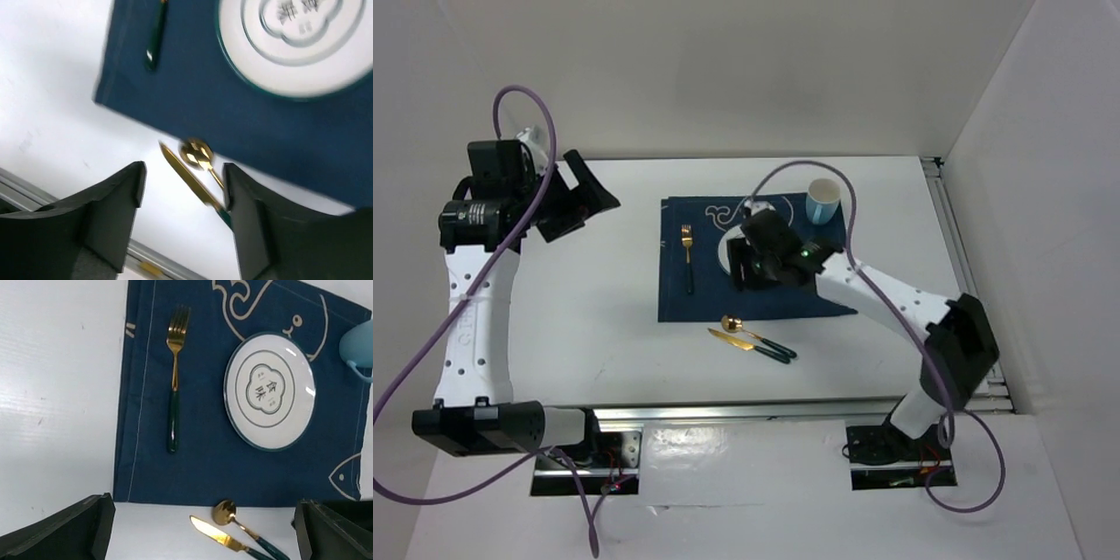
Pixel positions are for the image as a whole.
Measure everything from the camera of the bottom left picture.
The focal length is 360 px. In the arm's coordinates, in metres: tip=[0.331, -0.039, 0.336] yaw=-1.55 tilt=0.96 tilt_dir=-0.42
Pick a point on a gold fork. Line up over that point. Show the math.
Gold fork: at (174, 379)
Going straight down, the gripper lands at: (70, 467)
Gap right in the picture: about 0.130 m
Gap up in the picture: about 0.114 m
Picture right, in the arm's axes = (cos(yaw), sin(yaw)) = (cos(-1.55), sin(-1.55)) = (0.021, -1.000)
Picture up, in the arm's axes = (-sin(yaw), cos(yaw)) = (1.000, 0.021)
Move = gap right * picture right + gap up * picture up = 0.130 * (0.021, -1.000) + 0.114 * (1.000, 0.021) = (0.117, -0.128) m
Target = tip + move = (0.331, -0.039) + (0.117, -0.128) = (0.448, -0.167) m
Distance to move = sqrt(0.117^2 + (-0.128)^2) = 0.173 m
Lined up already (within 0.02 m)? 0.173 >= 0.02, so no
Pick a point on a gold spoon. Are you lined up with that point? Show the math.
Gold spoon: at (255, 536)
Going straight down, the gripper lands at: (70, 467)
Gap right in the picture: about 0.277 m
Gap up in the picture: about -0.117 m
Picture right, in the arm's axes = (cos(yaw), sin(yaw)) = (cos(-1.55), sin(-1.55)) = (0.021, -1.000)
Picture up, in the arm's axes = (-sin(yaw), cos(yaw)) = (1.000, 0.021)
Move = gap right * picture right + gap up * picture up = 0.277 * (0.021, -1.000) + (-0.117) * (1.000, 0.021) = (-0.111, -0.279) m
Target = tip + move = (0.331, -0.039) + (-0.111, -0.279) = (0.220, -0.318) m
Distance to move = sqrt((-0.111)^2 + (-0.279)^2) = 0.300 m
Lined up (within 0.02 m)? 0.300 >= 0.02, so no
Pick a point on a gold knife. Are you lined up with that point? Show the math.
Gold knife: at (234, 543)
Going straight down, the gripper lands at: (70, 467)
Gap right in the picture: about 0.238 m
Gap up in the picture: about -0.122 m
Picture right, in the arm's axes = (cos(yaw), sin(yaw)) = (cos(-1.55), sin(-1.55)) = (0.021, -1.000)
Picture up, in the arm's axes = (-sin(yaw), cos(yaw)) = (1.000, 0.021)
Move = gap right * picture right + gap up * picture up = 0.238 * (0.021, -1.000) + (-0.122) * (1.000, 0.021) = (-0.117, -0.241) m
Target = tip + move = (0.331, -0.039) + (-0.117, -0.241) = (0.214, -0.280) m
Distance to move = sqrt((-0.117)^2 + (-0.241)^2) = 0.268 m
Lined up (within 0.02 m)? 0.268 >= 0.02, so no
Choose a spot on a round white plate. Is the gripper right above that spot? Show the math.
Round white plate: at (270, 391)
Going straight down, the gripper lands at: (70, 467)
Gap right in the picture: about 0.292 m
Gap up in the picture: about 0.113 m
Picture right, in the arm's axes = (cos(yaw), sin(yaw)) = (cos(-1.55), sin(-1.55)) = (0.021, -1.000)
Picture up, in the arm's axes = (-sin(yaw), cos(yaw)) = (1.000, 0.021)
Move = gap right * picture right + gap up * picture up = 0.292 * (0.021, -1.000) + 0.113 * (1.000, 0.021) = (0.119, -0.290) m
Target = tip + move = (0.331, -0.039) + (0.119, -0.290) = (0.450, -0.329) m
Distance to move = sqrt(0.119^2 + (-0.290)^2) = 0.313 m
Lined up (within 0.02 m)? 0.313 >= 0.02, so no
